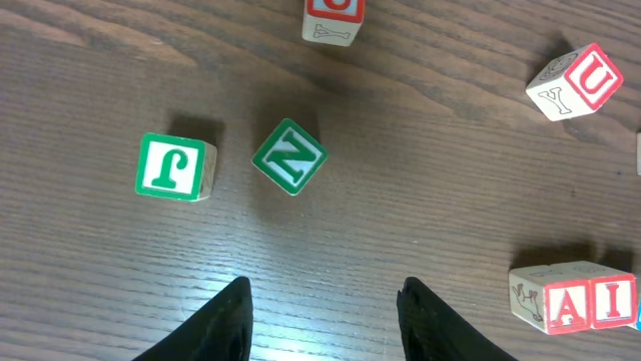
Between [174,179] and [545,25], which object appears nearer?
[174,179]

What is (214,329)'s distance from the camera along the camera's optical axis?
66 millimetres

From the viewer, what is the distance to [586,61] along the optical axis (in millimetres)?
187

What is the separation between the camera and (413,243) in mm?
205

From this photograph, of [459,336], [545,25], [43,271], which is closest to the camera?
[459,336]

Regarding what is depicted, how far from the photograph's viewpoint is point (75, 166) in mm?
179

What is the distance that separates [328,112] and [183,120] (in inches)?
3.30

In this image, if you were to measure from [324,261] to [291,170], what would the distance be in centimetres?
6.5

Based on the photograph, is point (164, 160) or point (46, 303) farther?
point (46, 303)

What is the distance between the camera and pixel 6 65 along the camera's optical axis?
17.4 centimetres

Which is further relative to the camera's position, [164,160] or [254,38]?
[254,38]

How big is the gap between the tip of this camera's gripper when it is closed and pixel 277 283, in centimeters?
10.6

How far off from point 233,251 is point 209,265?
0.052 ft

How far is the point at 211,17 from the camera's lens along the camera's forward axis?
0.616ft

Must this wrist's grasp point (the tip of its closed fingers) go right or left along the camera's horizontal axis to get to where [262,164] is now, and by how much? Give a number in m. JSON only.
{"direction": "left", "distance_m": 0.029}

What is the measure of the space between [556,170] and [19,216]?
0.327 meters

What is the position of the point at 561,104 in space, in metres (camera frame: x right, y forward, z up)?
(0.147, 0.199, 0.047)

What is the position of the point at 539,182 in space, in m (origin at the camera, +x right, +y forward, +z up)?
(0.145, 0.216, -0.001)

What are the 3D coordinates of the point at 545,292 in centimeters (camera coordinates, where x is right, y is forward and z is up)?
(12.7, 18.4, -6.3)

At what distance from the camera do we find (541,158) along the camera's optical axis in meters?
0.216

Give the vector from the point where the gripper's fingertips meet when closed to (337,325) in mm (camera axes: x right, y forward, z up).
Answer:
(9, 104, -55)

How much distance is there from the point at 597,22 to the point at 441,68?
12.0cm

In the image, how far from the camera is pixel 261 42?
0.629 ft

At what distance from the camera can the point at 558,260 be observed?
219 mm

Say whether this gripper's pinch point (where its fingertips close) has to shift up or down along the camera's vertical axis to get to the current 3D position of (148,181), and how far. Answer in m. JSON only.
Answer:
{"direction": "up", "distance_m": 0.034}

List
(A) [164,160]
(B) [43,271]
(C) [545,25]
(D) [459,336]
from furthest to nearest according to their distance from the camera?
(C) [545,25] → (B) [43,271] → (A) [164,160] → (D) [459,336]

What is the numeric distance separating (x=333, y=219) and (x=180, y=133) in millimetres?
102
